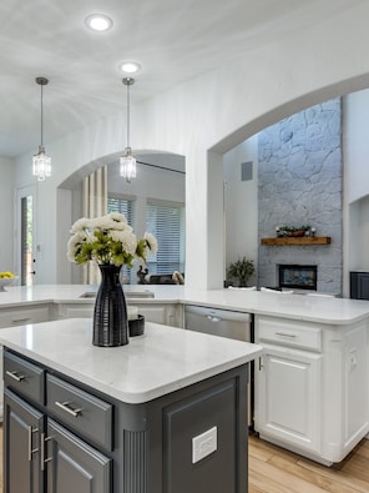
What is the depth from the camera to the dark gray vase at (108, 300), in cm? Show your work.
Opposite edges: (110, 263), (110, 347)
True size parallel to the image plane: about 35.5 cm
Size in the image = 347 - 263 = 84 px
Focal length: about 370 px
Depth = focal length * true size / size in the image = 370 * 35.5 / 84 = 156.4 cm
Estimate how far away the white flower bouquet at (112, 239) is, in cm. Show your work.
Opposite edges: (68, 239), (157, 243)
True size parallel to the image plane: about 38.6 cm
Size in the image = sqrt((157 - 68)^2 + (243 - 239)^2) = 89 px
Depth = focal length * true size / size in the image = 370 * 38.6 / 89 = 160.5 cm
